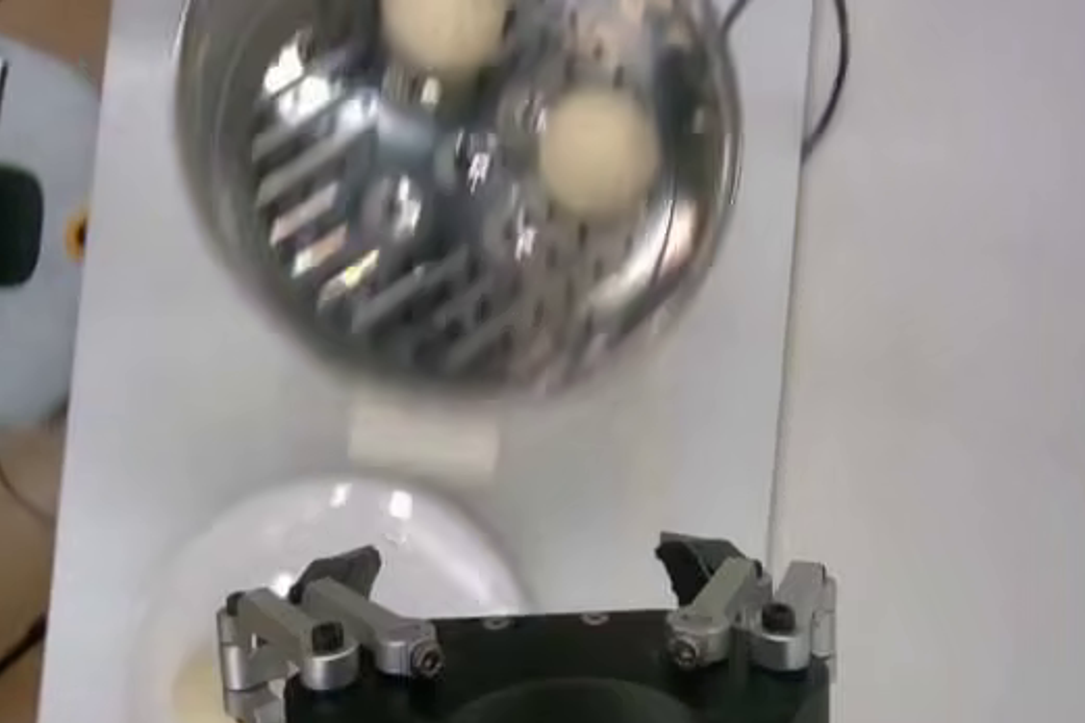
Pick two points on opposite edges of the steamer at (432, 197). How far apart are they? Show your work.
Physical span ≈ 29.2 cm
Edge pixels: (196, 197), (732, 197)
Span in pixels = 732 - 196 = 536 px
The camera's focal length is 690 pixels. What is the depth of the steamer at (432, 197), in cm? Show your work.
Distance from the camera = focal length * physical span / span in pixels = 690 * 29.2 / 536 = 37.6 cm
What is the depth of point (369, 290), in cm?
40.9
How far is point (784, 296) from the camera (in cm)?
62.2
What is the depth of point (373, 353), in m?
0.408
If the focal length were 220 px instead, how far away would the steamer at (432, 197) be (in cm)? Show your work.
Distance from the camera = focal length * physical span / span in pixels = 220 * 29.2 / 536 = 12.0 cm
